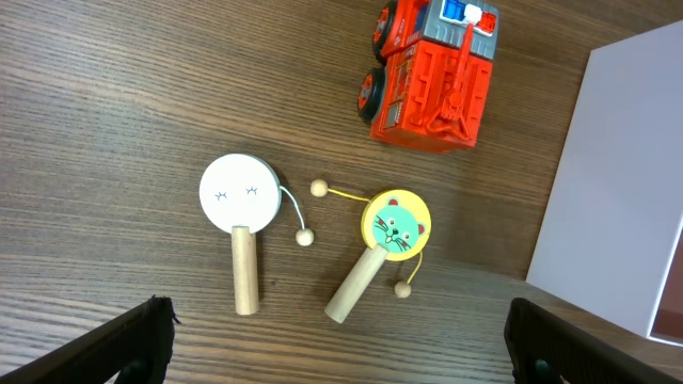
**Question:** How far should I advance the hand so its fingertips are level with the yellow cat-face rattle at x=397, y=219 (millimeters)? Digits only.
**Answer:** 137

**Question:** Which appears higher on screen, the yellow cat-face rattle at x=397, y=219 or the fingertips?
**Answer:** The yellow cat-face rattle at x=397, y=219

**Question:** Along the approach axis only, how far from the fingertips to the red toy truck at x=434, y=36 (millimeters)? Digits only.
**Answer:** 119

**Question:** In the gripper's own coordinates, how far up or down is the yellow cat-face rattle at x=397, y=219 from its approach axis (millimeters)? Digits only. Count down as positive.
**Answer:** 50

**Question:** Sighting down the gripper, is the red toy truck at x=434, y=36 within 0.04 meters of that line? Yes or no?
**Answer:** No

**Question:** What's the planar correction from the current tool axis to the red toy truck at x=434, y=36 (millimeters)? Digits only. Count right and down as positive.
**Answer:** 47, -66

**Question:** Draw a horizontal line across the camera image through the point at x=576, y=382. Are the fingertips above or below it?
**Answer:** Above

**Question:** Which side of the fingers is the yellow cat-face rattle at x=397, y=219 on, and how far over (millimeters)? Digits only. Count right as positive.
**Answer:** 39

